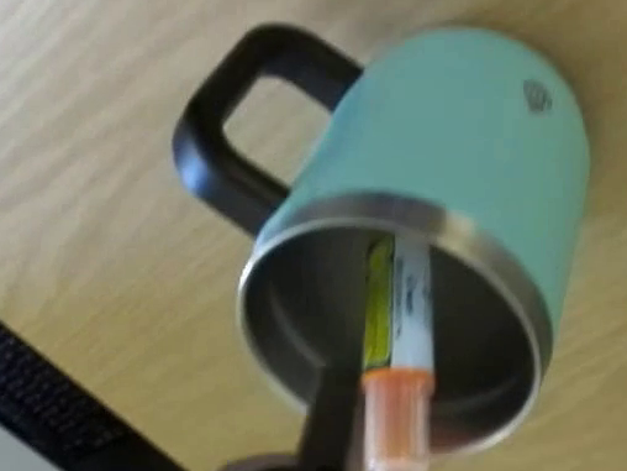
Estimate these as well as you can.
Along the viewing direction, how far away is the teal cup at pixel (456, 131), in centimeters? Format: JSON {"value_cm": 25.0}
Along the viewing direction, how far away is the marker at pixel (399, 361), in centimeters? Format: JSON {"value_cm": 23.8}
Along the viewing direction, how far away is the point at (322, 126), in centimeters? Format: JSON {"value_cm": 34.9}
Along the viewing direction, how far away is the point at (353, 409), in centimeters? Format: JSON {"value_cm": 13.9}
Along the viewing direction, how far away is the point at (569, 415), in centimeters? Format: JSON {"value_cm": 41.4}
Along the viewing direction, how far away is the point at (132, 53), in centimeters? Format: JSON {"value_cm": 35.9}
